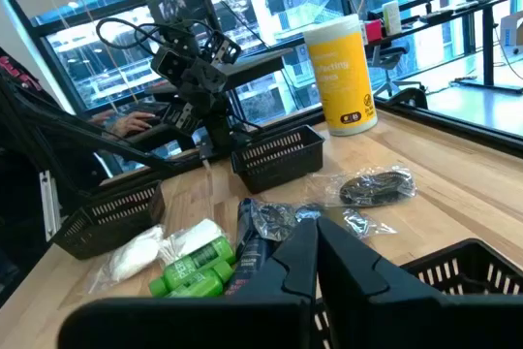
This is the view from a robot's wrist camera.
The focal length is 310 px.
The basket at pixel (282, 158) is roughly 14 centimeters across.
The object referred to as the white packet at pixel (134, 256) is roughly 12 centimeters long.
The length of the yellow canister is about 21 centimeters.
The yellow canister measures 10 centimeters across.
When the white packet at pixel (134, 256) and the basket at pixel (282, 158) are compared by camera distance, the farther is the basket.
